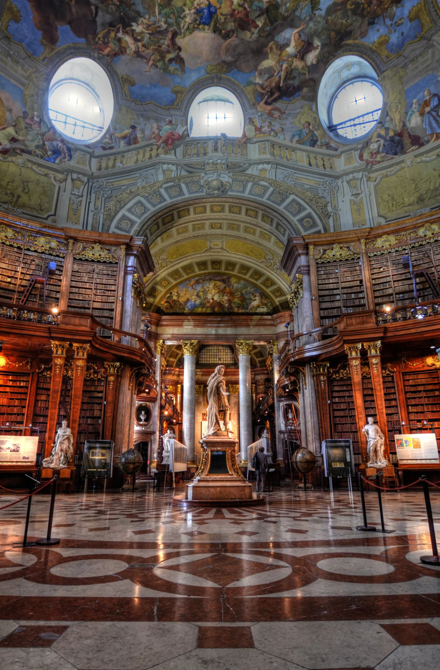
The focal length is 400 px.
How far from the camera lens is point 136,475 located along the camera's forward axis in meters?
14.3

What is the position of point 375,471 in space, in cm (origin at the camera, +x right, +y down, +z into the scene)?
(459, 403, 1180)

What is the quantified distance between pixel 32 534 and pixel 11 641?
297cm

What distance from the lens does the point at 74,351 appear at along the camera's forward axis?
12.8 metres

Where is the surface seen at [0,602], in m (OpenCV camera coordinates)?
(-1.18, 1.43, 2.11)

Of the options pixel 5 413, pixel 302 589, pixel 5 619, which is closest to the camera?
pixel 5 619

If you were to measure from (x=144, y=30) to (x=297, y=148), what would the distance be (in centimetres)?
804

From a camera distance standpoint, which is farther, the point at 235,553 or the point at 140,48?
the point at 140,48

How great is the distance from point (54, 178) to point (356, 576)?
17691mm

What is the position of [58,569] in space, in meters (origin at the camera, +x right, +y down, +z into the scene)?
(-1.15, 1.66, 2.80)

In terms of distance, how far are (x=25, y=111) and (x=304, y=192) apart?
38.6ft

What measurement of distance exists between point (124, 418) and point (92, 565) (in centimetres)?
1218

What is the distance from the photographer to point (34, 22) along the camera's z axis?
15525 mm

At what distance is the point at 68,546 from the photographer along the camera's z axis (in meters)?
3.64

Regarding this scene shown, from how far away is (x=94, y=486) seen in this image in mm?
12618

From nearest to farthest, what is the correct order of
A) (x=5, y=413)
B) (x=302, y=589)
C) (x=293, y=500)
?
1. (x=302, y=589)
2. (x=293, y=500)
3. (x=5, y=413)

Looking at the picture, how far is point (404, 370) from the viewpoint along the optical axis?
558 inches

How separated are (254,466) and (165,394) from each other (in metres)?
15.1

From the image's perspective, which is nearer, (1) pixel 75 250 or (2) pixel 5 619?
(2) pixel 5 619

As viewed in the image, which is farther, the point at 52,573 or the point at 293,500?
the point at 293,500

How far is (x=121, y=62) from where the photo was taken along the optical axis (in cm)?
1752

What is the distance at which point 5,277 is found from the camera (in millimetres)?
14112

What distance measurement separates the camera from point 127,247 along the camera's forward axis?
1661 centimetres
